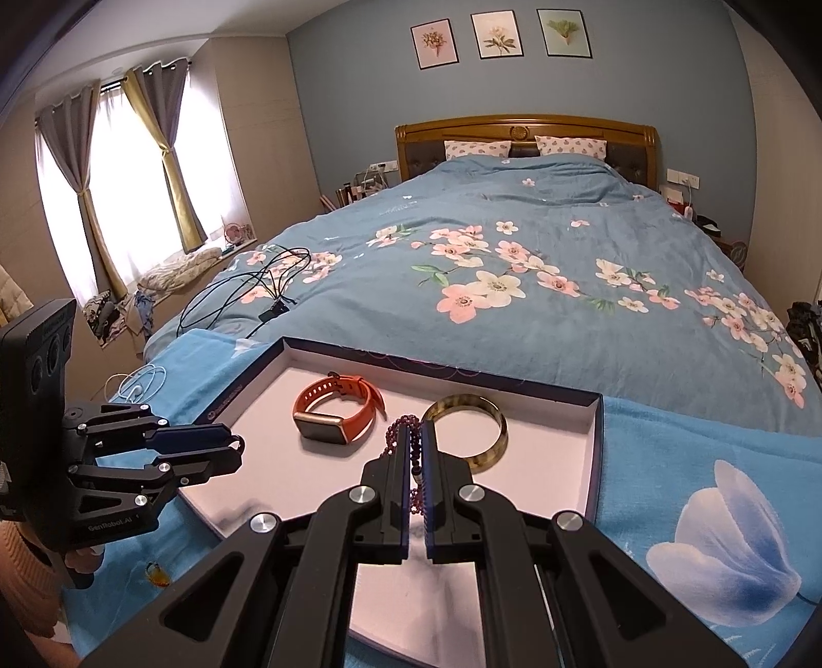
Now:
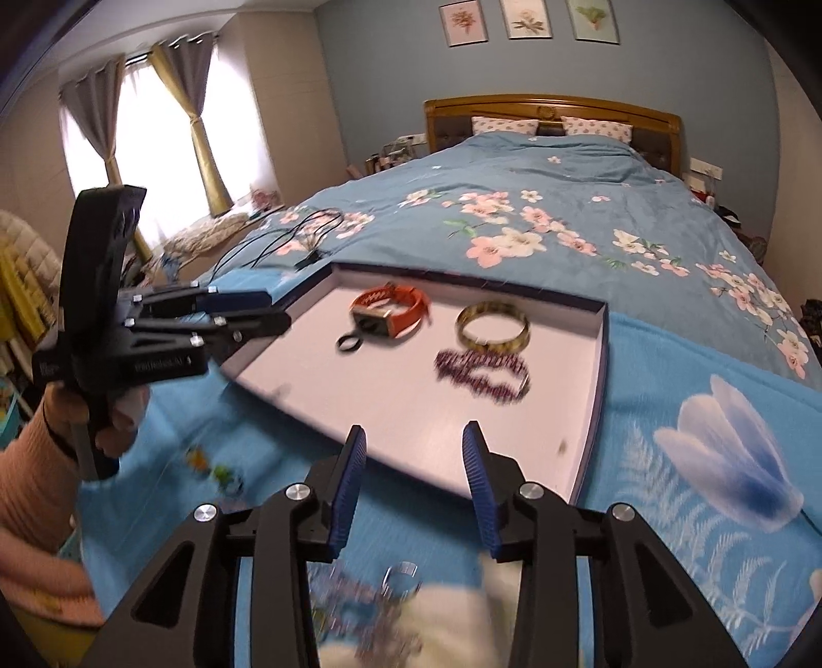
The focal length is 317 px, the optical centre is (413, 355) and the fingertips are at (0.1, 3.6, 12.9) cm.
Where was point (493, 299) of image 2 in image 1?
[464, 392]
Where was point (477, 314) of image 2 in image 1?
[445, 410]
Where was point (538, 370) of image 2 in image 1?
[517, 485]
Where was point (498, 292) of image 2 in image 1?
[470, 385]
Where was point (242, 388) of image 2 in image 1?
[192, 510]
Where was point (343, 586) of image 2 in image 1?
out of view
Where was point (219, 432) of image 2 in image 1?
[175, 548]
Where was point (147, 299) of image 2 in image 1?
[92, 427]
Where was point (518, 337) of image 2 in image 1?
[493, 447]
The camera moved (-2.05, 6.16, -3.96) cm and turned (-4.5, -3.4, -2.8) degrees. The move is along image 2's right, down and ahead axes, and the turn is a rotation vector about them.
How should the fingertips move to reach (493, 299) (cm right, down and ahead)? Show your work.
In image 1: (464, 392)
Lens distortion: small
Without the rotation = (464, 392) rotated by (4.5, 3.4, 2.8) degrees = (482, 370)
Shift in y = 370 - 299 = 71 px
Pixels from centre = 370 - 355 = 15 px
Depth = (focal length × move down - pixels from centre × move ahead) / shift = (317 × 6.16 - 15 × (-3.96)) / 71 = (1952.72 - (-59.4)) / 71 = 2012.12 / 71 = 28.3 cm
Right of the camera ≈ 7.4 cm
Down from the camera ≈ -5.2 cm
From the fingertips = (right, down, depth) - fingertips = (7.4, -5.2, 28.3) - (0.1, 3.6, 12.9) = (7.3, -8.8, 15.4) cm
Between the fingers? no
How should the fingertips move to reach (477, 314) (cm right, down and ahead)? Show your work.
In image 1: (445, 410)
Lens distortion: small
Without the rotation = (445, 410) rotated by (4.5, 3.4, 2.8) degrees = (462, 387)
Shift in y = 387 - 314 = 73 px
Pixels from centre = 387 - 355 = 32 px
Depth = (focal length × move down - pixels from centre × move ahead) / shift = (317 × 6.16 - 32 × (-3.96)) / 73 = (1952.72 - (-126.72)) / 73 = 2079.44 / 73 = 28.5 cm
Right of the camera ≈ 5.9 cm
Down from the camera ≈ -3.8 cm
From the fingertips = (right, down, depth) - fingertips = (5.9, -3.8, 28.5) - (0.1, 3.6, 12.9) = (5.8, -7.4, 15.6) cm
Between the fingers? no
